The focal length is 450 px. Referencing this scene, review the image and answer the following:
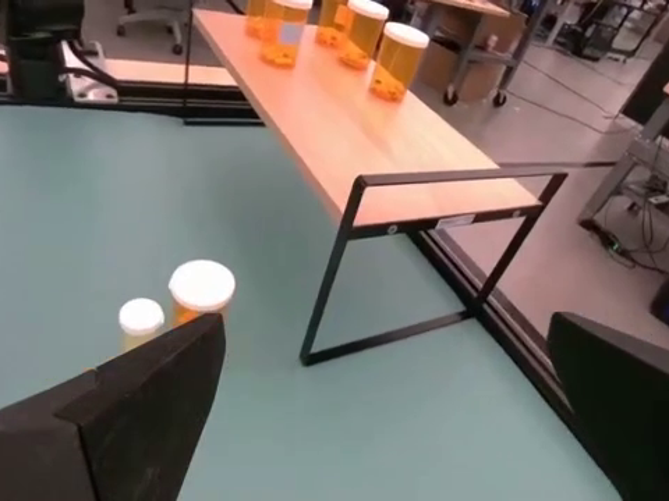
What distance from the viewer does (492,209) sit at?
350 millimetres

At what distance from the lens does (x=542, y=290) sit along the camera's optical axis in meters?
2.045

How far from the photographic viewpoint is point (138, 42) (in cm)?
262.6

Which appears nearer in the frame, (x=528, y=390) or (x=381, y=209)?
(x=381, y=209)

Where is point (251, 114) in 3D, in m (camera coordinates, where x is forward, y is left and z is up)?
(0.659, 0.121, 0.199)

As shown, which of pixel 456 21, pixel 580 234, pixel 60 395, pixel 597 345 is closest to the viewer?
pixel 60 395

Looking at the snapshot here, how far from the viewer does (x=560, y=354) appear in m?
0.100

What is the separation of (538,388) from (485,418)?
0.236 ft

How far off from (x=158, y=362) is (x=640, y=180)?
3.068 meters

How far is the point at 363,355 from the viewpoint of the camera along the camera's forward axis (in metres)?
0.395

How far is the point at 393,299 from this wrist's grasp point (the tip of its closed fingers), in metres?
0.354

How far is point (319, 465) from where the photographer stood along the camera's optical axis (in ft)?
1.028

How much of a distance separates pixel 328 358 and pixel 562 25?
528.1 centimetres

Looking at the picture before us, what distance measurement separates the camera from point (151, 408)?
0.074 meters

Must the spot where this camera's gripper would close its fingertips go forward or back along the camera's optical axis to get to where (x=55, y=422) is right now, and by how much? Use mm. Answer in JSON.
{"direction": "back", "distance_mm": 51}

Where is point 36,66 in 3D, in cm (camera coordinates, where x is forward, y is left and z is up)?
(51.4, 33.9, 21.0)

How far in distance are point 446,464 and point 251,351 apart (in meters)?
0.175

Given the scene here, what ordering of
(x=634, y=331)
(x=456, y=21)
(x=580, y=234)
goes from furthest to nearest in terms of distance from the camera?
(x=456, y=21), (x=580, y=234), (x=634, y=331)

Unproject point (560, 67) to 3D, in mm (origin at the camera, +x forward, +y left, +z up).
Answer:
(4733, -2422, 1958)

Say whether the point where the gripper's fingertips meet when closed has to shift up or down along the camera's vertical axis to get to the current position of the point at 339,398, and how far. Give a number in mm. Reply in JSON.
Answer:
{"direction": "down", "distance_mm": 99}

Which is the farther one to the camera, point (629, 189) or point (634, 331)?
point (629, 189)

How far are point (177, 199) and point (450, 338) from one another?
1.046 feet

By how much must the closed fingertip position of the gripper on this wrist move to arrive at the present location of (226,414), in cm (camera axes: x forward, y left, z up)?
(21.4, 9.0, -9.9)

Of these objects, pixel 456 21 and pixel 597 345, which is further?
pixel 456 21

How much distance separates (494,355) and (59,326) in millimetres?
379

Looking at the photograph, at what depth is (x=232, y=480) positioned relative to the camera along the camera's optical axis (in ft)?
0.954

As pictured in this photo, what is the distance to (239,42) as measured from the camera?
480mm
